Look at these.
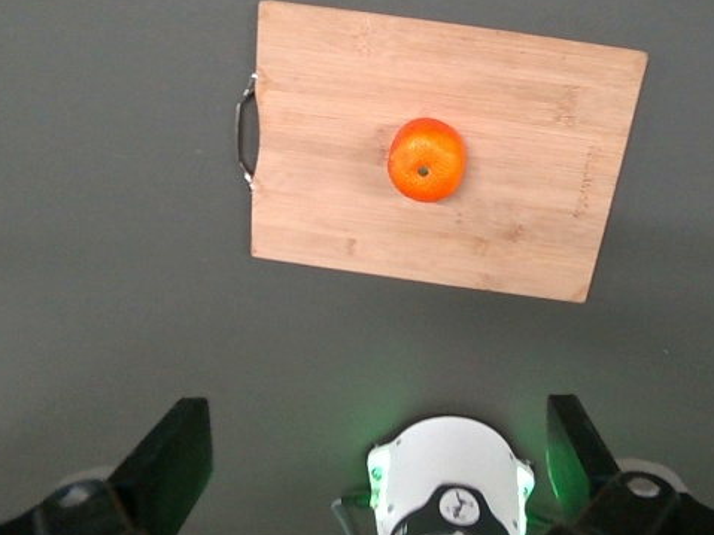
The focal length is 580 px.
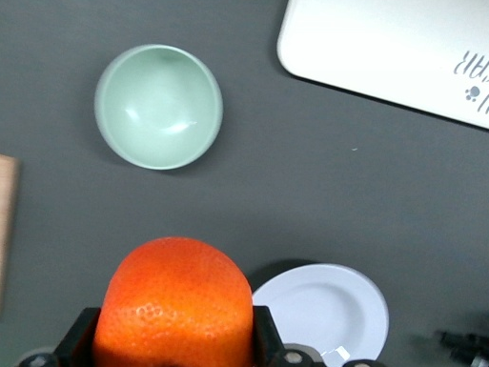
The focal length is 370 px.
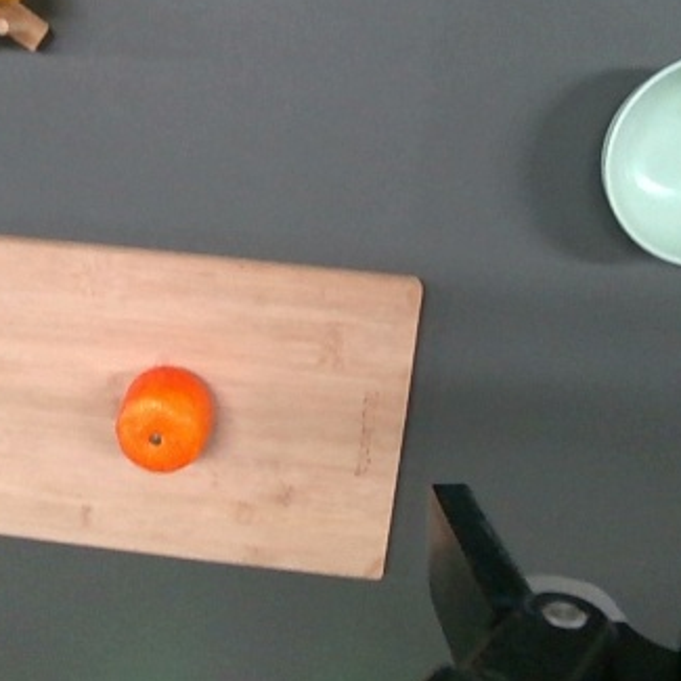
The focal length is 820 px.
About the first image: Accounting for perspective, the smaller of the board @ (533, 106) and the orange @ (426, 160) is the orange.
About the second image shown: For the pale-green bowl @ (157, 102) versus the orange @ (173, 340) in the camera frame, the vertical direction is up.
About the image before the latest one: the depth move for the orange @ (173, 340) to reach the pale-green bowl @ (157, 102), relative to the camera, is farther
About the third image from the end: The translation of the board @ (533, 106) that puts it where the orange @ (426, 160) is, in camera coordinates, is 9.2 centimetres left, 5.0 centimetres down and 3.4 centimetres back.
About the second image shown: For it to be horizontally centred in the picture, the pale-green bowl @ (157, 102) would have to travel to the right.
